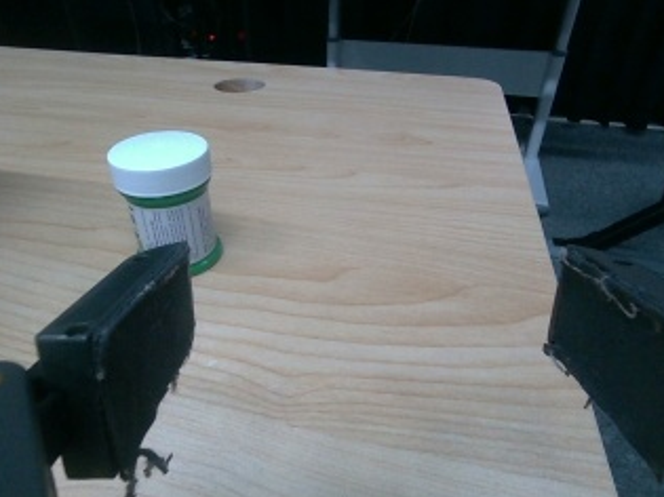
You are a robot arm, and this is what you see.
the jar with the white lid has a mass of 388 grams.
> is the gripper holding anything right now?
no, the gripper is open and there's nothing between its fingers.
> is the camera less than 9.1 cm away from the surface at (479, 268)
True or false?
False
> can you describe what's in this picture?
a small green jar with a white lid sits on a light wooden table, with two worn black gripper fingers in the foreground.
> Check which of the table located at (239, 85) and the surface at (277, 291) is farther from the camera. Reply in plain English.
The table located at (239, 85) is farther.
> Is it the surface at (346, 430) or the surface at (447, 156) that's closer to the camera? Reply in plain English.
Should be the surface at (346, 430).
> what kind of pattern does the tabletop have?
light wood grain
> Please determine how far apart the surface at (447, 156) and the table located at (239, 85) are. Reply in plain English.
Approximately 23.3 cm.
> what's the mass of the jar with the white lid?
the jar's mass is 388 grams.
